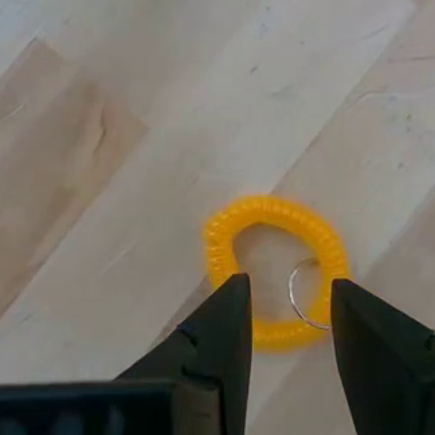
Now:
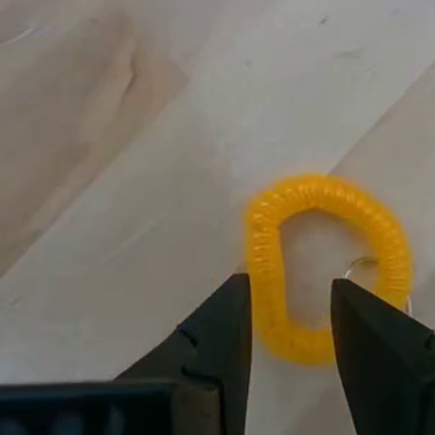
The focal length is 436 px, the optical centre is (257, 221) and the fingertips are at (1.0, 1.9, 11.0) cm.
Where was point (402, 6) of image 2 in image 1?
[318, 49]
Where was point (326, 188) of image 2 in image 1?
[265, 206]
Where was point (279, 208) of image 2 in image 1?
[229, 226]
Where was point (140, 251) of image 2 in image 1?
[122, 270]
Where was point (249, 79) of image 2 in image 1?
[198, 122]
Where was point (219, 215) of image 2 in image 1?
[181, 235]
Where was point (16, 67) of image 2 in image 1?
[13, 136]
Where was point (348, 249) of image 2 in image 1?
[293, 253]
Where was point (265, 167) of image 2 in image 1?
[215, 192]
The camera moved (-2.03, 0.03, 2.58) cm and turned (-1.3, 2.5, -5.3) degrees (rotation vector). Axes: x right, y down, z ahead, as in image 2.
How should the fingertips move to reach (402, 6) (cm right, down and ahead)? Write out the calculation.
In image 1: (318, 49)
Lens distortion: small
Without the rotation = (318, 49) rotated by (1.3, -2.5, 5.3) degrees = (315, 44)
Shift in x = 315 - 402 = -87 px
Pixels from centre = 315 - 257 = 58 px
Depth = (focal length · move right - pixels from centre · move ahead) / shift = (436 · (-2.03) - 58 · 2.58) / (-87) = (-885.08 - 149.64) / (-87) = -1034.72 / (-87) = 11.9 cm
Right of the camera = (x - centre x) · depth / focal length = (402 - 257) · 11.9 / 436 = 4.0 cm
Down from the camera = (y - centre y) · depth / focal length = (6 - 221) · 11.9 / 436 = -5.9 cm
From the fingertips = (right, down, depth) - fingertips = (4.0, -5.9, 11.9) - (1.0, 1.9, 11.0) = (3.0, -7.8, 0.9) cm
Between the fingers? no
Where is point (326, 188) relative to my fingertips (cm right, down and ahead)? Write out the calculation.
In image 1: (265, 206)
Lens distortion: small
Without the rotation = (265, 206) rotated by (1.3, -2.5, 5.3) degrees = (248, 196)
Shift in x = 248 - 326 = -78 px
Pixels from centre = 248 - 257 = -9 px
Depth = (focal length · move right - pixels from centre · move ahead) / shift = (436 · (-2.03) - (-9) · 2.58) / (-78) = (-885.08 - (-23.22)) / (-78) = -861.86 / (-78) = 11.0 cm
Right of the camera = (x - centre x) · depth / focal length = (326 - 257) · 11.0 / 436 = 1.7 cm
Down from the camera = (y - centre y) · depth / focal length = (188 - 221) · 11.0 / 436 = -0.8 cm
From the fingertips = (right, down, depth) - fingertips = (1.7, -0.8, 11.0) - (1.0, 1.9, 11.0) = (0.7, -2.7, 0.0) cm
Between the fingers? no
